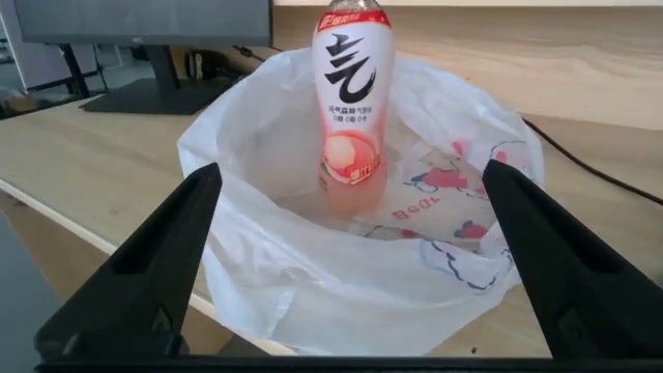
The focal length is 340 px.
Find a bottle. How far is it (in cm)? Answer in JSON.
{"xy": [353, 35], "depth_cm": 24.2}
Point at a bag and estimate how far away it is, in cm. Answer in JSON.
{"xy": [367, 285], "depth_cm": 21.5}
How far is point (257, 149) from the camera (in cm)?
32.4
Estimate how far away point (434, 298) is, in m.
0.21
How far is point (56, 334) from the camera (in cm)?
6.0
